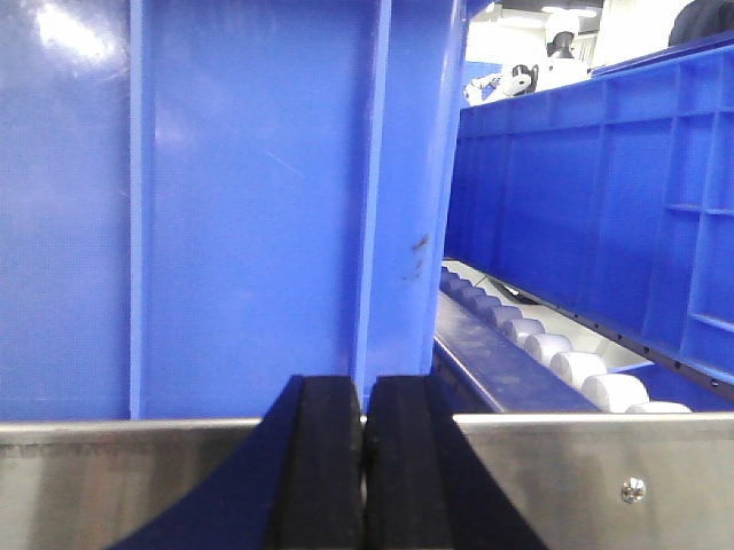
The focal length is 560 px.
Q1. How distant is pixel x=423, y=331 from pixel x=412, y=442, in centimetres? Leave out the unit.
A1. 13.5

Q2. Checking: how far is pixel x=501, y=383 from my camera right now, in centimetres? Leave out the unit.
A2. 27.4

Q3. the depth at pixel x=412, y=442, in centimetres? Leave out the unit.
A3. 8.6

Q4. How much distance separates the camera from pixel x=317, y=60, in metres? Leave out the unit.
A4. 0.189

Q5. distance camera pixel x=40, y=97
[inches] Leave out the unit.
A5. 7.1

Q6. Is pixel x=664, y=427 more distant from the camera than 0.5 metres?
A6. Nope.

